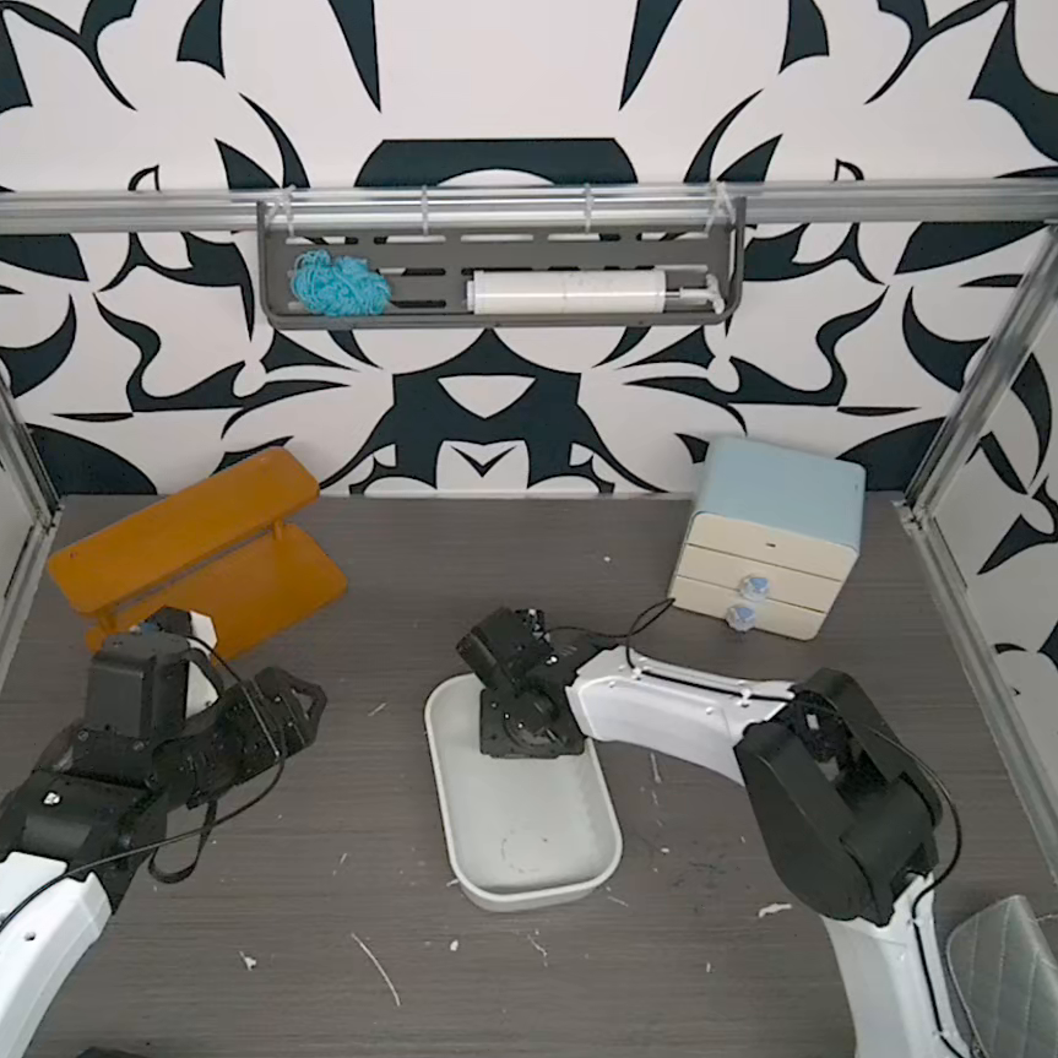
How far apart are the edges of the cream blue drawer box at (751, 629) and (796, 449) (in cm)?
21.0
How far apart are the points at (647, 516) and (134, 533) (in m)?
0.66
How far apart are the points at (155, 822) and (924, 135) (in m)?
0.94
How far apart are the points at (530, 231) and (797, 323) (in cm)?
34.6
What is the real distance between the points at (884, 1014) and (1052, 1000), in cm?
25.7
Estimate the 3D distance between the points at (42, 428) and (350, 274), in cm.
48.9
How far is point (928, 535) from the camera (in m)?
1.24
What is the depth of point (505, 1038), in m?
0.81
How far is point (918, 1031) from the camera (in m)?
0.61
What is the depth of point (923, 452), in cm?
121.0
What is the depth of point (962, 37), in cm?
83.8
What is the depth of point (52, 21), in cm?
82.2
